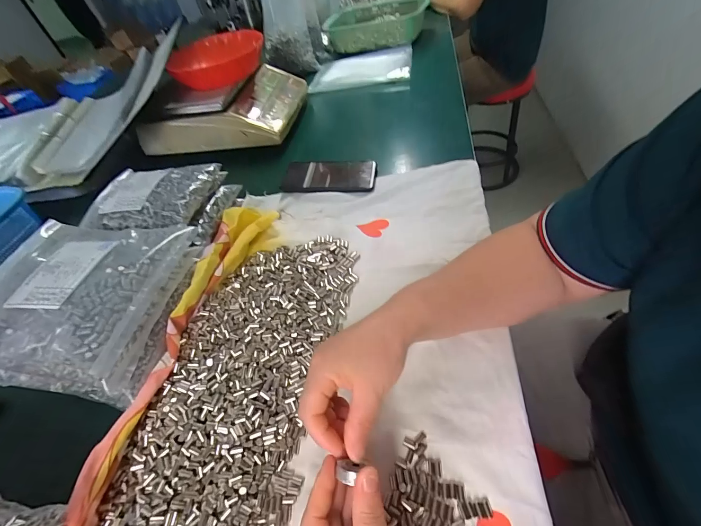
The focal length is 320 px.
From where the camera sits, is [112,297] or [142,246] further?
[142,246]

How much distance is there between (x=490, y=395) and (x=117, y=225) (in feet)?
1.631

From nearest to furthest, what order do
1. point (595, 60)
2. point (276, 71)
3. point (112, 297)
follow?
point (112, 297), point (276, 71), point (595, 60)

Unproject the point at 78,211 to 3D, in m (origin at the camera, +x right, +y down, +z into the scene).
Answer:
(-0.645, -0.123, 0.763)

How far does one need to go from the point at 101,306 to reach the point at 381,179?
405 mm

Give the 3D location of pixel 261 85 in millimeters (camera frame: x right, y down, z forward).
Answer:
(-201, -401, 727)

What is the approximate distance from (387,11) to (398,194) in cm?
88.0

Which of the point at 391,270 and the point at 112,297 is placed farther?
the point at 391,270

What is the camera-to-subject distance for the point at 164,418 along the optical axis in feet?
1.019

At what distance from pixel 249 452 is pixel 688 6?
180.8 cm

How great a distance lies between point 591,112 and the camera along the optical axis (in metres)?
1.412

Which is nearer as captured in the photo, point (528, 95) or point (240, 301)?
point (240, 301)

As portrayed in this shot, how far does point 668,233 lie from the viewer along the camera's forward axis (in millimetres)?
202

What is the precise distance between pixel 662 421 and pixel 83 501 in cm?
44.6

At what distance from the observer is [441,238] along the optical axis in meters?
0.434

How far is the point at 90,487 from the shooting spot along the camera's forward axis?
0.884 ft

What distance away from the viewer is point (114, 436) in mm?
292

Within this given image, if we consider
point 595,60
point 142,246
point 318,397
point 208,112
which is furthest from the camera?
point 595,60

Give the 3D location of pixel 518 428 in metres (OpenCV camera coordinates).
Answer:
(0.146, 0.143, 0.279)

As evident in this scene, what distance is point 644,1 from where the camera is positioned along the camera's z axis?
1.072 meters

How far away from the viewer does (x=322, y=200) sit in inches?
21.03

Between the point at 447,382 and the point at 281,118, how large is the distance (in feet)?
2.025

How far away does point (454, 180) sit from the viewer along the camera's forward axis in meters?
0.508
